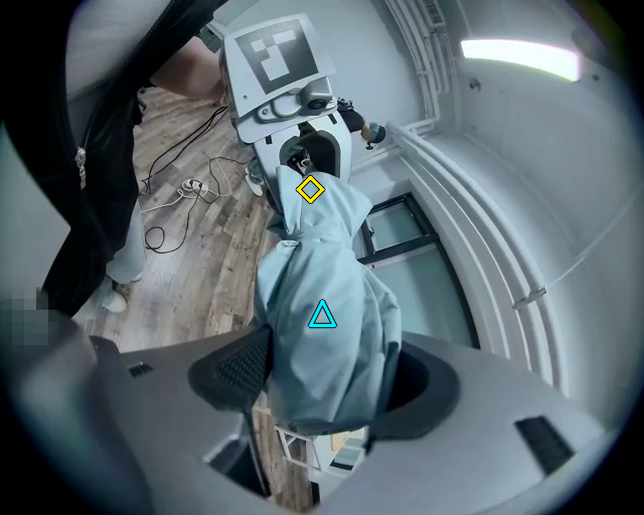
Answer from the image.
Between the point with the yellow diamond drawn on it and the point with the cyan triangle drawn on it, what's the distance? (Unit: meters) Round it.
0.1 m

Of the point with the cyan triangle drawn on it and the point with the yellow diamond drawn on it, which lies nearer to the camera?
the point with the cyan triangle drawn on it

